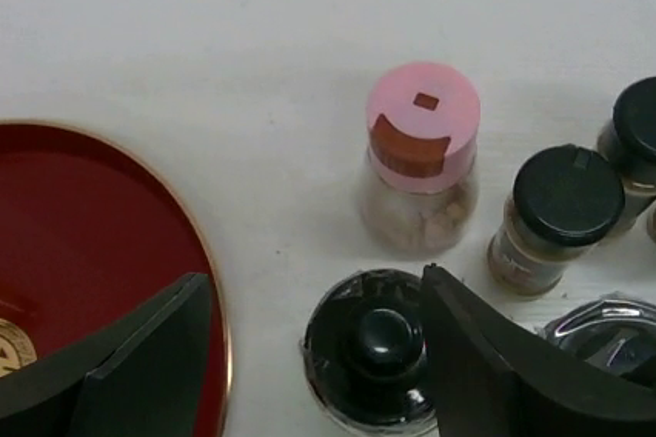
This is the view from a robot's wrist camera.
Which direction, left or right, aligns the end effector with the black-lidded jar at (568,197)? right
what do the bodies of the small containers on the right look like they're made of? clear glass or plastic
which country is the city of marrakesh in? morocco
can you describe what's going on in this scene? a gripper's two dark fingers reach in from the bottom over a pale surface. there's a big dark red round item with a gold rim on the left, and a few small containers with pink or black tops in the middle and on the right. a shiny black round thing with a raised knob sits near the gripper.
If I wanted my jaws lined up with the pink-capped jar at (424,154), how far would I slide sideways? right 4.0 centimeters
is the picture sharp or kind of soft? it's a bit soft and grainy, though the main shapes are still easy to make out.
Where does the point at (371,350) sit, left or right, with respect to the gripper? right
